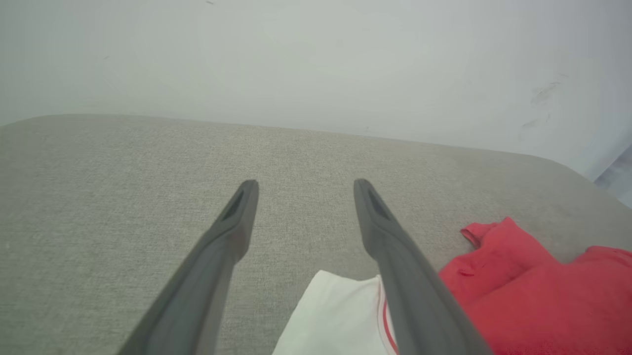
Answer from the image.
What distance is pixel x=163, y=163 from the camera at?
28.5 cm.

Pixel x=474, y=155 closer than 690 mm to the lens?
Yes.

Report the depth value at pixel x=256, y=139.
37.6 cm.

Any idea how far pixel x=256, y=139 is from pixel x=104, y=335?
28.0 cm.

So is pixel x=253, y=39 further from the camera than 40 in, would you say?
No.

